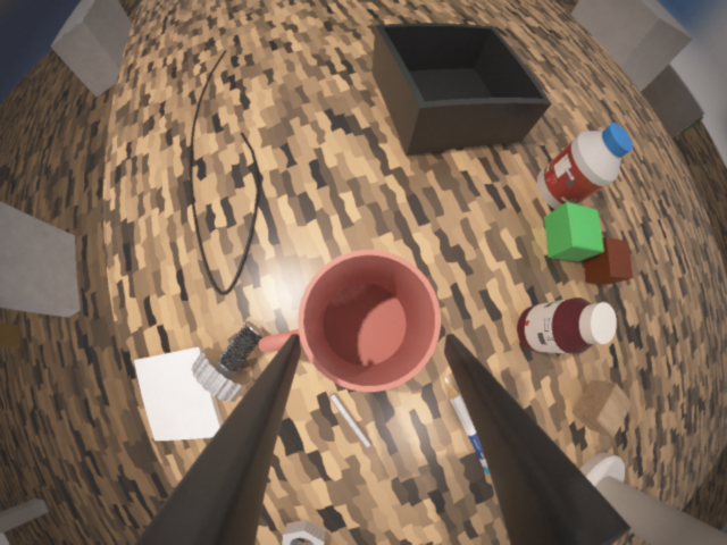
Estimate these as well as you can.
| L/R of the tile at (176,397) w.r.t. gripper | left |
| remaining TCP advance to the mug at (366,320) | 11.0 centimeters |
| the block at (573,233) left-right offset relative to the gripper | right: 19.3 centimeters |
| the bolt at (226,366) relative offset (hand frame) | left: 11.4 centimeters, then down: 6.6 centimeters, then forward: 6.5 centimeters |
| forward gap from the fingertips along the approach axis to the driver bit at (350,419) | 6.5 centimeters |
| the tile at (176,397) ahead of fingertips along the tool axis | 6.4 centimeters |
| forward gap from the fingertips along the approach axis to the bottle at (566,326) | 4.6 centimeters |
